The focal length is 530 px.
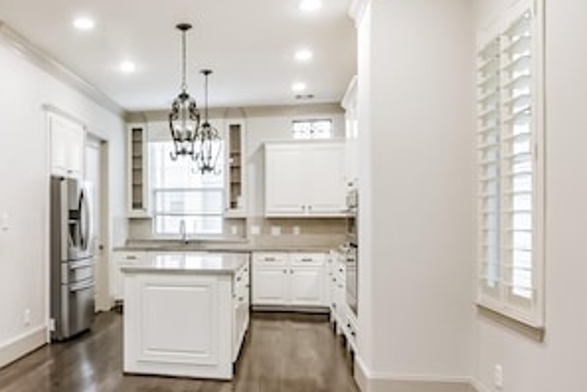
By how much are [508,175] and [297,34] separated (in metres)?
2.38

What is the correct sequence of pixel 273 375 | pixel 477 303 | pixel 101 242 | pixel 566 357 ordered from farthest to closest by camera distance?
1. pixel 101 242
2. pixel 273 375
3. pixel 477 303
4. pixel 566 357

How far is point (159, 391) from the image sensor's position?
146 inches

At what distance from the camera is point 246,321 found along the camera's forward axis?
5.81 m

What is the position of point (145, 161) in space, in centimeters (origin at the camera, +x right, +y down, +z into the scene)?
(-226, -53, 769)

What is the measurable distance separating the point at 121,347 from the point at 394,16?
3665 millimetres

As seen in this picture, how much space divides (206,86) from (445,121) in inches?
137

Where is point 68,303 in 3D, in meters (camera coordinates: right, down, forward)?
(-2.27, 1.09, 4.94)

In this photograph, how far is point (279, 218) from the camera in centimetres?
776

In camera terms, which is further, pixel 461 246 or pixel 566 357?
pixel 461 246

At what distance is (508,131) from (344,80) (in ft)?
11.9

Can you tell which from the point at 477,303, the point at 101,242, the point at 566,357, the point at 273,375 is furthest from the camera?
the point at 101,242

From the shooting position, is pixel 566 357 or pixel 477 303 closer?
pixel 566 357

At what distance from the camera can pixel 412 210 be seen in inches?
146

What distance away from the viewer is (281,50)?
17.3 ft

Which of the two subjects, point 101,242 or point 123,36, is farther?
point 101,242

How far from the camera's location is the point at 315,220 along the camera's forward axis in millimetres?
7802

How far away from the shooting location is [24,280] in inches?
173

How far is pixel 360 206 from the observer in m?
4.04

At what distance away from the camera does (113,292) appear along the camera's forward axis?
6.98 meters

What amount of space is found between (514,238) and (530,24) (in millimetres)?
1075

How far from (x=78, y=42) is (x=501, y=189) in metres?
3.62

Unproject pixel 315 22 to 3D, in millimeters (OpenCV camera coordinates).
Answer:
(132, -1427, 4567)
